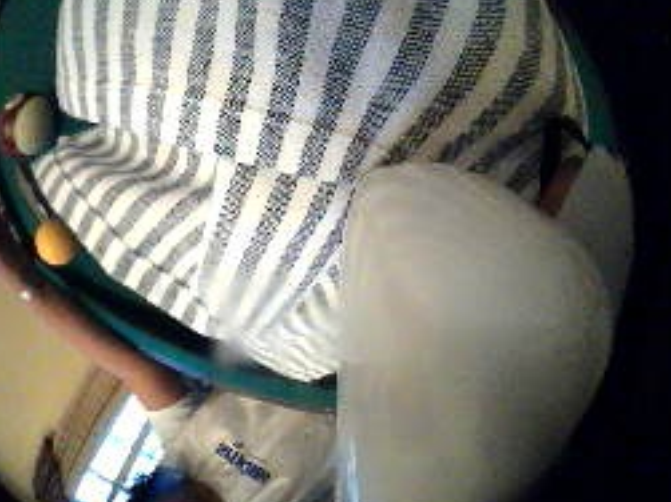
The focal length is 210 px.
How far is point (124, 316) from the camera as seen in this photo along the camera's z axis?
166mm

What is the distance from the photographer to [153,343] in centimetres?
16.1

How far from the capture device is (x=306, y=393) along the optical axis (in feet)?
0.560

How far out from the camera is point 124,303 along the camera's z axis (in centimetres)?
18.1

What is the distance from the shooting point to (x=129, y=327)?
15.8cm

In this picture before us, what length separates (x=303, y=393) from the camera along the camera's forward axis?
171 mm

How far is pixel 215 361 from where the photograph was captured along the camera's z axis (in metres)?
0.166

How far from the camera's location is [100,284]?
173 mm
